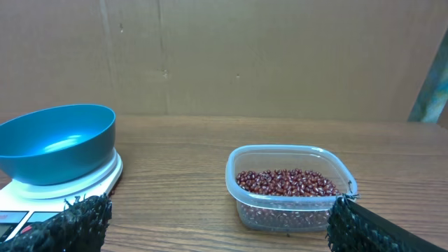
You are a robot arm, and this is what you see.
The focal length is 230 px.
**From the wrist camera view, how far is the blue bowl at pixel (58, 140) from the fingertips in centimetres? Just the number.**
43

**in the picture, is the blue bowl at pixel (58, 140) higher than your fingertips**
yes

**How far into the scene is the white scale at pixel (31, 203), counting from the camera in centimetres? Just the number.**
31

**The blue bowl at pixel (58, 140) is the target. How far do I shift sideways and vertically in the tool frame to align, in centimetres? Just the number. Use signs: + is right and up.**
[-30, -12]

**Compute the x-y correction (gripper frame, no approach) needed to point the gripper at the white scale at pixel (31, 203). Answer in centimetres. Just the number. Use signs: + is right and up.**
[-26, -15]

